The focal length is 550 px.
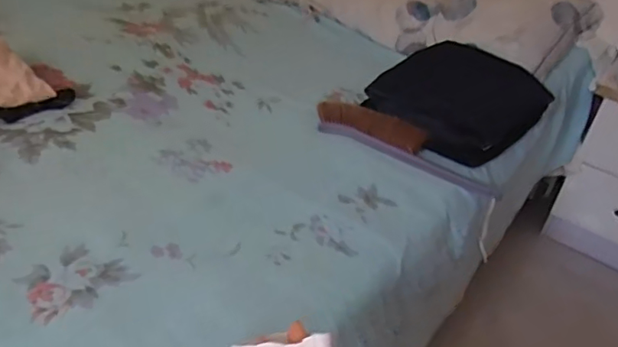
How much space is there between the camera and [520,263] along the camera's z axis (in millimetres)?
1490

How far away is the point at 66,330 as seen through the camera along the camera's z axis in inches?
24.47

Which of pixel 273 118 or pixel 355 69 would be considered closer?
pixel 273 118

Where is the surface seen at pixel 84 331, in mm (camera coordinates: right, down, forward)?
(-256, 180, 625)

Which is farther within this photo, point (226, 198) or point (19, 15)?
point (19, 15)

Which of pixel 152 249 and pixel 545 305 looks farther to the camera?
pixel 545 305

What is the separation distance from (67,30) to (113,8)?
7.69 inches

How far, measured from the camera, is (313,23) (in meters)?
1.41

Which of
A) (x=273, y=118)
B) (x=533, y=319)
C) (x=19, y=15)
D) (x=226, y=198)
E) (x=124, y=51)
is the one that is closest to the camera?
(x=226, y=198)

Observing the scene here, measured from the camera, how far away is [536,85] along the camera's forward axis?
1073 mm

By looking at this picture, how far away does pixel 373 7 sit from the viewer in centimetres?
135.9

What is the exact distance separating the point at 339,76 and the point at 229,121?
1.007 ft

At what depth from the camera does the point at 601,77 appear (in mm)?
1291

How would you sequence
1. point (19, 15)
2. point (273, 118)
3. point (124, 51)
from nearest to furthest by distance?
point (273, 118) → point (124, 51) → point (19, 15)

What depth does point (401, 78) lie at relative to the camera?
104.4 centimetres

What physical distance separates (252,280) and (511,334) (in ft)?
3.13

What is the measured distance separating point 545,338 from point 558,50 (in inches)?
28.64

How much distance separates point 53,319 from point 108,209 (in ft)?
0.64

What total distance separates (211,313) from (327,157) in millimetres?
371

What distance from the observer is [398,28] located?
1.32m

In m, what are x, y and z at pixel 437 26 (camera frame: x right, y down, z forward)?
(0.298, -0.342, 1.272)

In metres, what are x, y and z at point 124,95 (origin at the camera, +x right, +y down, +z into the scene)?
(-0.349, -0.148, 1.034)

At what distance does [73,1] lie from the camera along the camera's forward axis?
54.06 inches
